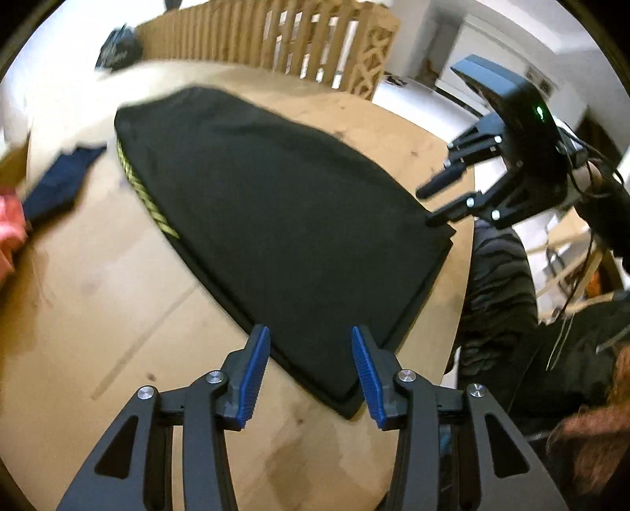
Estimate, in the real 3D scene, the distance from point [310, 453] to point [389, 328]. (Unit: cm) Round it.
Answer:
Estimated: 11 cm.
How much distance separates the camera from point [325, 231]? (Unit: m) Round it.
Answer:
Its depth is about 0.21 m.
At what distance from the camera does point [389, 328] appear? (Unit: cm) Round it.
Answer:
18 cm or so.
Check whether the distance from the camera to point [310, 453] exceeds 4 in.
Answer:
Yes.
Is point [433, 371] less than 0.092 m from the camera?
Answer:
No.
